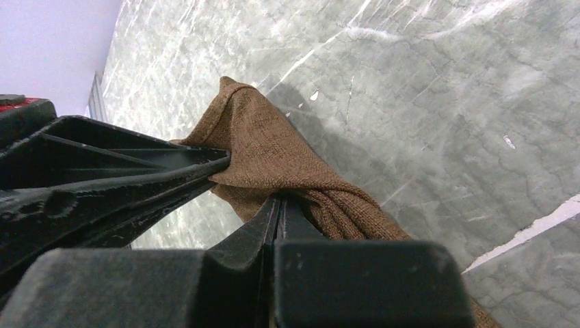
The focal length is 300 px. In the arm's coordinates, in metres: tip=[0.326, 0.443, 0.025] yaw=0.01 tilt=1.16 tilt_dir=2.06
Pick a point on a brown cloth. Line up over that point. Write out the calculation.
Brown cloth: pixel (242, 126)
Spot straight below the gripper: (283, 199)
Gap right in the picture ≈ -0.016 m
Gap up in the picture ≈ 0.037 m
Picture right, in the arm's axes = (cos(yaw), sin(yaw)) = (cos(0.01), sin(0.01)) = (1.000, 0.010)
Picture up, in the arm's axes = (-sin(yaw), cos(yaw)) = (-0.010, 1.000)
Move = gap right × picture right + gap up × picture up = -0.016 × (1.000, 0.010) + 0.037 × (-0.010, 1.000) = (-0.016, 0.037) m
Goal = tip + move = (0.326, 0.443) + (-0.016, 0.037) = (0.310, 0.480) m
Distance to move = √((-0.016)² + 0.037²) = 0.040 m
Lined up to begin with (within 0.02 m)? 0.040 ≥ 0.02, so no
